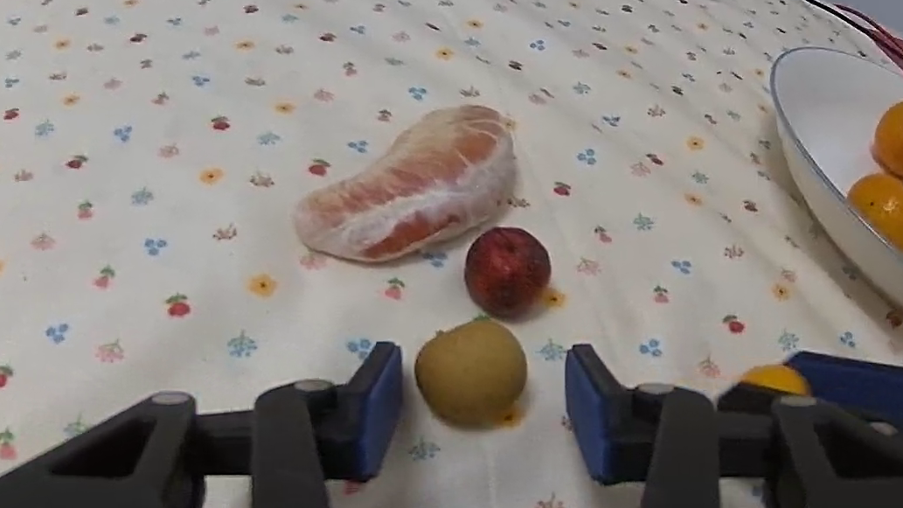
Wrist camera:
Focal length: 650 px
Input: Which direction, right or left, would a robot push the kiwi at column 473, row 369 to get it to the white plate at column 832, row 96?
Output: right
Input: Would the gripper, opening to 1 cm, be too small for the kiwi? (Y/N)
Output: Y
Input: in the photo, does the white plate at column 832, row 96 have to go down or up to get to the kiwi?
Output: down
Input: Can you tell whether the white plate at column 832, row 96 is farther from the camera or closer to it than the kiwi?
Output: farther
